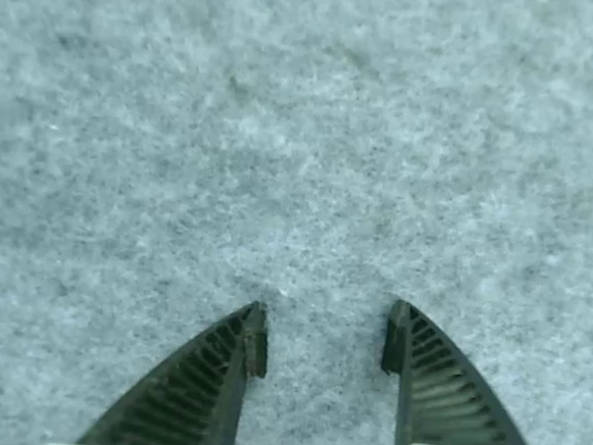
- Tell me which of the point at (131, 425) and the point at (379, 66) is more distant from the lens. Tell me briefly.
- I'd go with the point at (379, 66).
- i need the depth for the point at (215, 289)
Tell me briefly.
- 11.6 cm or so.
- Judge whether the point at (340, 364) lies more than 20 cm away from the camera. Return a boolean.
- False
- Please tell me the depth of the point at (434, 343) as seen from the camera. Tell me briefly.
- Its depth is about 10.2 cm.
